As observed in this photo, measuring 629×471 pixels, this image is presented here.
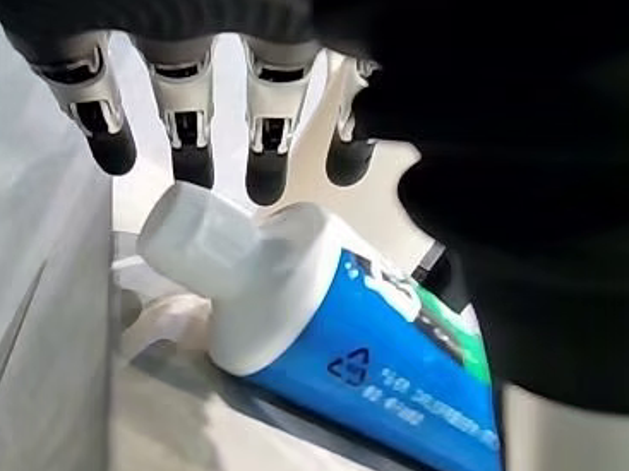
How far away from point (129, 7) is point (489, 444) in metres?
0.138

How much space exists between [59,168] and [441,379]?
461 millimetres

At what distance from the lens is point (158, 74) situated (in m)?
0.142

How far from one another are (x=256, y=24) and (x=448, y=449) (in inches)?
4.80

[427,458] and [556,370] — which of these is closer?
[556,370]

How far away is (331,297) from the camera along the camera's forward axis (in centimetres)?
13.5

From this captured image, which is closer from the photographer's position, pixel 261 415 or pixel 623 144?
pixel 623 144

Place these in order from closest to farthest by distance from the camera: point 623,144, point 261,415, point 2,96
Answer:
point 623,144 < point 261,415 < point 2,96

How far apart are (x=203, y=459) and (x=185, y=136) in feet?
0.320

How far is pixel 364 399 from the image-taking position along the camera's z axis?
136 mm

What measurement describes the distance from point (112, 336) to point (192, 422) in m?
0.028

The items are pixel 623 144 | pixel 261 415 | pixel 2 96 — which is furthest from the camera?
pixel 2 96

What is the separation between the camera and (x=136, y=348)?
118mm

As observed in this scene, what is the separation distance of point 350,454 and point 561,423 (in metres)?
0.078

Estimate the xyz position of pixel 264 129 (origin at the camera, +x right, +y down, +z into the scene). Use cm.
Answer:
(-1.5, -3.1, 15.8)

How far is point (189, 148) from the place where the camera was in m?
0.166

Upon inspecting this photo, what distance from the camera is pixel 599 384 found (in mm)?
64

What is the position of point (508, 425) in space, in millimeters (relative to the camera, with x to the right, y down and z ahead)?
(27, 27, 78)

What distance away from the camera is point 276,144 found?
6.48 inches

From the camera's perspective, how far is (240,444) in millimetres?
114

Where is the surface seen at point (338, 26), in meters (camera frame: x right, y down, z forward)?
(0.003, -0.024, 0.065)

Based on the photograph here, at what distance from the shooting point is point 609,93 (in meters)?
0.051
